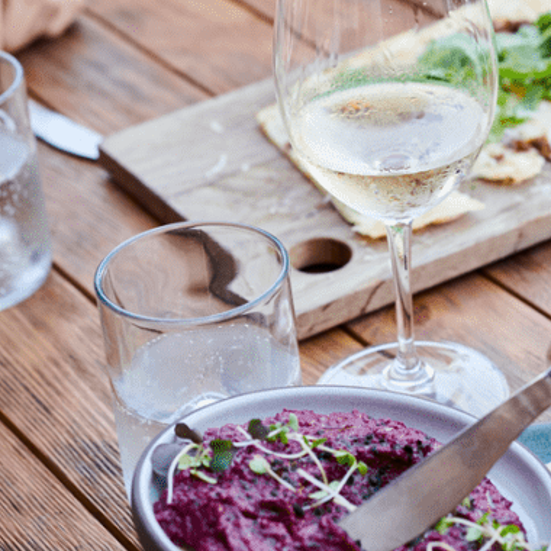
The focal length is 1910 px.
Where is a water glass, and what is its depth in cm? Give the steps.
Position in the image: (193, 324)
Opposite edges: (121, 460), (263, 231)
Size in the image = √((263 − 121)² + (460 − 231)²) = 269 px
True size ≈ 10.1 cm
Distance = focal length × true size ÷ size in the image = 1910 × 10.1 ÷ 269 = 71.7 cm
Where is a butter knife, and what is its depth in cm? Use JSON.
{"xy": [514, 416], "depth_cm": 63.9}
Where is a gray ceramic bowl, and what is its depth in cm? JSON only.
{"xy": [393, 406], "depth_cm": 66.7}
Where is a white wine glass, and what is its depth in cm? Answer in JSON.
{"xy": [387, 94], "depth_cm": 74.5}
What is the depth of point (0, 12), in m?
1.089
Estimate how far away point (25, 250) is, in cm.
86.6
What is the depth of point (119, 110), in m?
1.038
